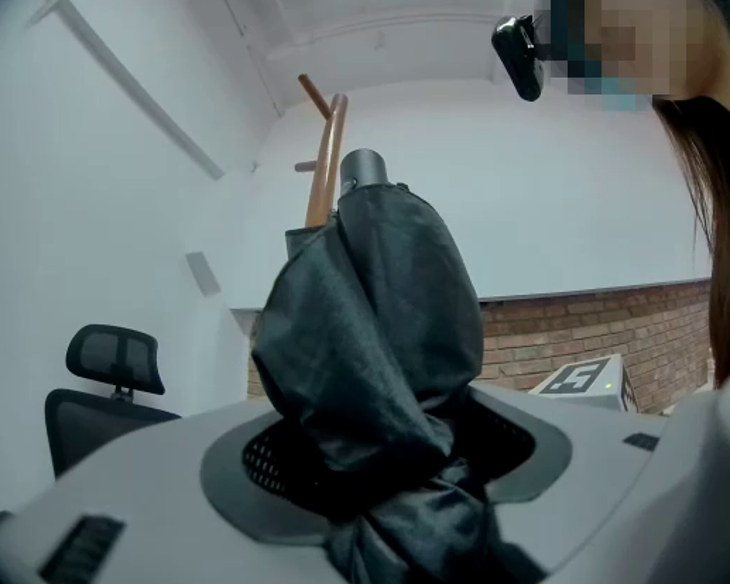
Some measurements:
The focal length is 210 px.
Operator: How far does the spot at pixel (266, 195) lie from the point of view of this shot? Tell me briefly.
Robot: Approximately 1.123 meters.
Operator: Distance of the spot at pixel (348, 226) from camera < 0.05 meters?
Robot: Nope.
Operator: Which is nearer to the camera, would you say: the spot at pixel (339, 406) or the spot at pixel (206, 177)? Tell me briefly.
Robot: Closer: the spot at pixel (339, 406)
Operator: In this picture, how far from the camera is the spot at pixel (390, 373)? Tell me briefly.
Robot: 0.067 meters or so.
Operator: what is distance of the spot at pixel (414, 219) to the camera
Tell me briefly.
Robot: It's roughly 0.079 meters from the lens.
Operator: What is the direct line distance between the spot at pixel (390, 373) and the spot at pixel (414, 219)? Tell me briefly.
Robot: About 0.057 meters.
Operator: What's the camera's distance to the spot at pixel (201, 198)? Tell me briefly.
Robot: Somewhere near 0.899 meters.
